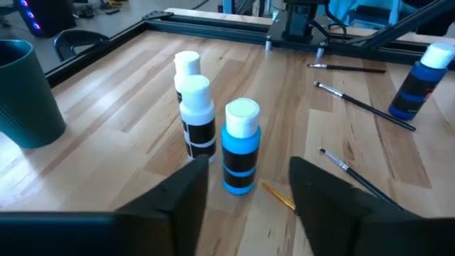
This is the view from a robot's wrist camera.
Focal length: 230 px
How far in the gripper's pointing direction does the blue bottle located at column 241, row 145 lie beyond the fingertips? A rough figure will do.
~0.07 metres

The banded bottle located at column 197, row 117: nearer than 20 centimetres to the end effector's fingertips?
yes

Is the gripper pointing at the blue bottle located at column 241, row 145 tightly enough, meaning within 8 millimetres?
no

